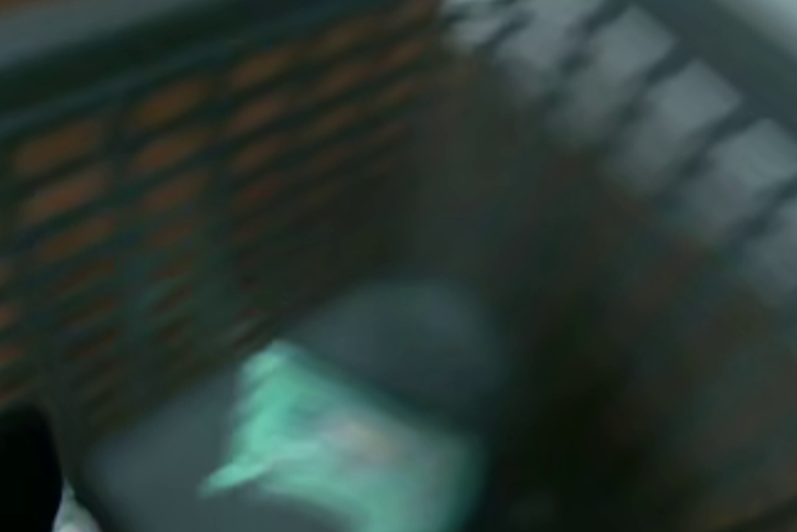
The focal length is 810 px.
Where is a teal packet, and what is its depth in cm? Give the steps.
Position in the image: (335, 451)
Opposite edges: (232, 412), (465, 516)
Apparent size = sqrt((465 - 232)^2 + (516 - 412)^2) = 255 px
Real size: about 12.6 cm
Depth = focal length * real size / apparent size = 810 * 12.6 / 255 = 40.0 cm
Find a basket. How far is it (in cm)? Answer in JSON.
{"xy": [434, 92], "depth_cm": 35.6}
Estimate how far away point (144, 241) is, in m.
0.294
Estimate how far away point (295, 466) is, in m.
0.390
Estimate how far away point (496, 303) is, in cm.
43.6
